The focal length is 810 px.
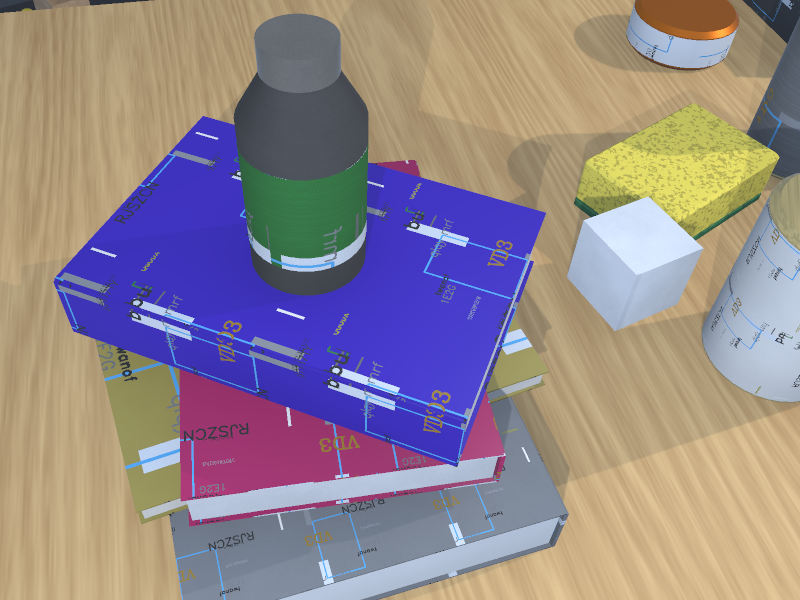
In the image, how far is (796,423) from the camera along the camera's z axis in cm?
44.3

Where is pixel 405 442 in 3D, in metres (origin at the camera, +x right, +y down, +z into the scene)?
(0.002, 0.059, 0.337)

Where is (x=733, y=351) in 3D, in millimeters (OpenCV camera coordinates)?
(181, 28, 442)

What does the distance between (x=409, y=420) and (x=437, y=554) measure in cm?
7.2

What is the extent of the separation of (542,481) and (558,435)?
6.1 cm

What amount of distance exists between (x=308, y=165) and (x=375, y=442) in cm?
12.1

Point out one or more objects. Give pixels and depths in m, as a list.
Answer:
- can [682,32]: 0.642 m
- cube [632,262]: 0.450 m

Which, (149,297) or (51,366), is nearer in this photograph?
(149,297)

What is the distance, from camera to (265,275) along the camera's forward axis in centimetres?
34.8

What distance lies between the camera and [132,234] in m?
0.367

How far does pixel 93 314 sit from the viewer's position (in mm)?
355

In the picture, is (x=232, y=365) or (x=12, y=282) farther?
(x=12, y=282)

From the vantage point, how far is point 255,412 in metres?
0.349

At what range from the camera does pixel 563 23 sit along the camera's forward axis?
706 millimetres

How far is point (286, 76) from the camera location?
279 millimetres

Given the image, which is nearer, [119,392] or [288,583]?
[288,583]

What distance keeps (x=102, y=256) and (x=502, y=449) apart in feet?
0.633

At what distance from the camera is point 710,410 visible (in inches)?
17.54
